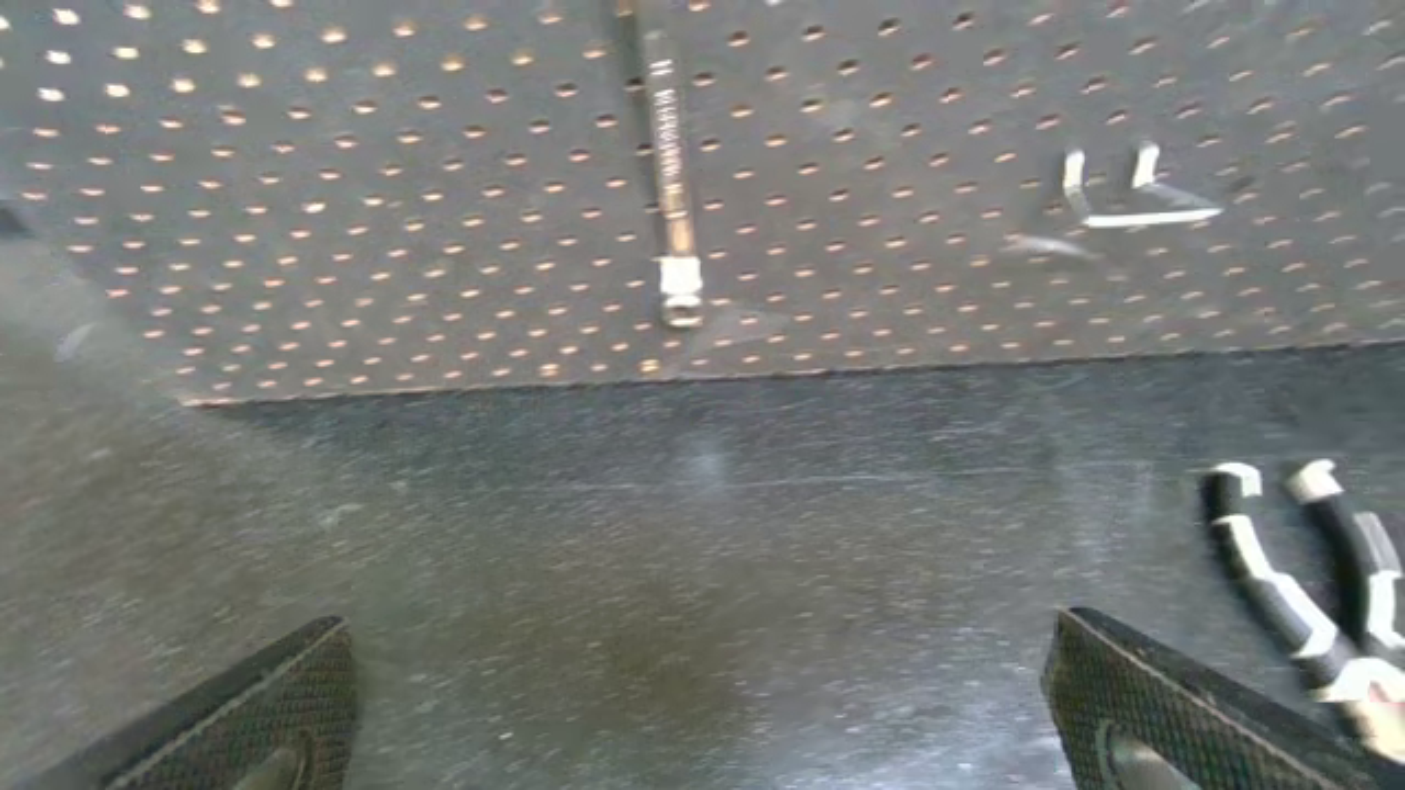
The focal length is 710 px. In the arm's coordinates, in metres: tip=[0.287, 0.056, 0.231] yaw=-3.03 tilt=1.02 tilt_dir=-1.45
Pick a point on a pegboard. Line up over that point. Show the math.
Pegboard: at (339, 176)
Spot straight below the gripper: (722, 774)
Offset right in the picture ≈ -0.160 m
Offset up in the picture ≈ 0.203 m
Picture right, in the arm's axes = (cos(yaw), sin(yaw)) = (cos(-3.03), sin(-3.03)) = (-0.994, -0.111)
Picture up, in the arm's axes = (-sin(yaw), cos(yaw)) = (0.111, -0.994)
Move = offset right · picture right + offset up · picture up = -0.160 · (-0.994, -0.111) + 0.203 · (0.111, -0.994) = (0.182, -0.184) m
Target = tip + move = (0.287, 0.056) + (0.182, -0.184) = (0.469, -0.128) m
Distance to move = √(0.182² + (-0.184)²) = 0.259 m
Already lined up (within 0.02 m)? 0.259 ≥ 0.02, so no
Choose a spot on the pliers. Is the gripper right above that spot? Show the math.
Pliers: at (1349, 659)
Spot straight below the gripper: (722, 774)
Offset right in the picture ≈ 0.248 m
Offset up in the picture ≈ 0.052 m
Picture right, in the arm's axes = (cos(yaw), sin(yaw)) = (cos(-3.03), sin(-3.03)) = (-0.994, -0.111)
Picture up, in the arm's axes = (-sin(yaw), cos(yaw)) = (0.111, -0.994)
Move = offset right · picture right + offset up · picture up = 0.248 · (-0.994, -0.111) + 0.052 · (0.111, -0.994) = (-0.241, -0.079) m
Target = tip + move = (0.287, 0.056) + (-0.241, -0.079) = (0.046, -0.023) m
Distance to move = √((-0.241)² + (-0.079)²) = 0.254 m
Lined up (within 0.02 m)? 0.254 ≥ 0.02, so no
